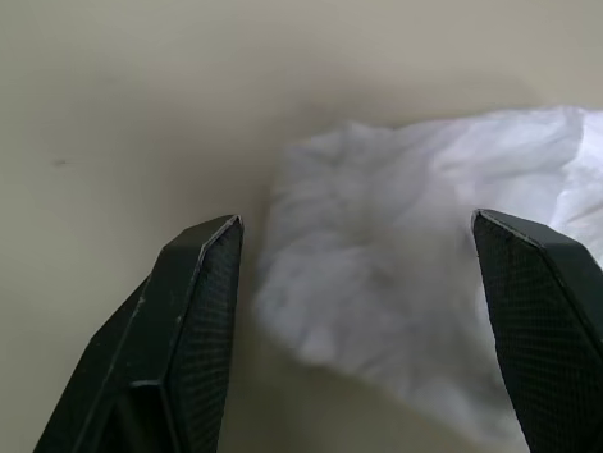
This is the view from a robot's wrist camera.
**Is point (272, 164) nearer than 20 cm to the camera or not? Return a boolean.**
true

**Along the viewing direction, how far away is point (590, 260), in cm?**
Depth: 7.1 cm.

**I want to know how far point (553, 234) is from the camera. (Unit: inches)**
3.1 in from the camera.

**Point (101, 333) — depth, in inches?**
Point (101, 333) sits about 2.5 in away.

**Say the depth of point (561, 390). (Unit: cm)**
Approximately 6.7 cm.

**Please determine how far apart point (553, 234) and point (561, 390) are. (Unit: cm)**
Just about 2.4 cm.

